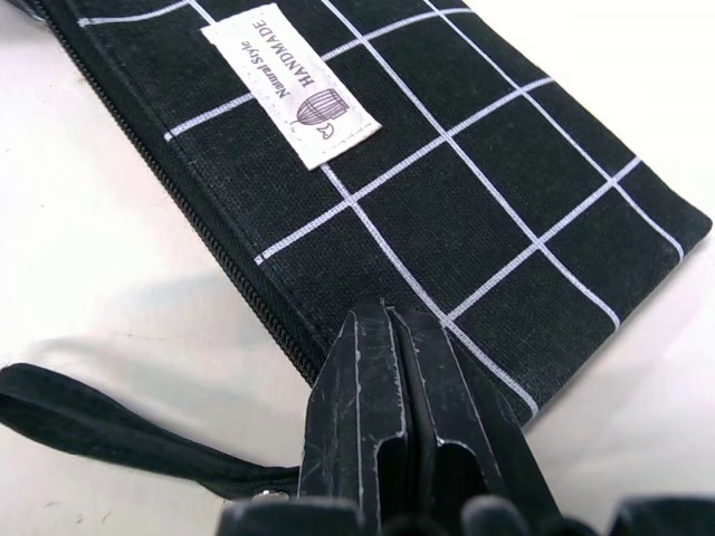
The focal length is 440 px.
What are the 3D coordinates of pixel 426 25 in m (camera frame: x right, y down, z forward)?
(0.024, -0.079, 0.143)

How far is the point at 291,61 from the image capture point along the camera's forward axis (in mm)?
126

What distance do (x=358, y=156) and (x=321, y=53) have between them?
0.123ft

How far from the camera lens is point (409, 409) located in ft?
0.204

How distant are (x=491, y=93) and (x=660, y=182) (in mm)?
62

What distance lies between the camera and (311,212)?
0.109m

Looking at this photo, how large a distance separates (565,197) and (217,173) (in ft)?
0.319

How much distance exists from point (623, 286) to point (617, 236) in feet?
0.051

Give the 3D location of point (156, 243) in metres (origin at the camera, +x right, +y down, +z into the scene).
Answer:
(-0.055, -0.007, 0.124)

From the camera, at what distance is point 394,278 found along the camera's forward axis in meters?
0.106

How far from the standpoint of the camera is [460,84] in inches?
5.31

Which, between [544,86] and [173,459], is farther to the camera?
[544,86]

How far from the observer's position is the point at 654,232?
13.0cm

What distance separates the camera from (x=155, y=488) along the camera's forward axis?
102mm

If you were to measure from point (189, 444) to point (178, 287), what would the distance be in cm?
4.1

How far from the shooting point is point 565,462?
117mm

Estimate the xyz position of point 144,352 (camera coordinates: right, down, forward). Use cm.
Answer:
(-5.4, 2.2, 11.5)

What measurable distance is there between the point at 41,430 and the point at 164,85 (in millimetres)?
91

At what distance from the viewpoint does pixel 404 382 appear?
6.6 cm
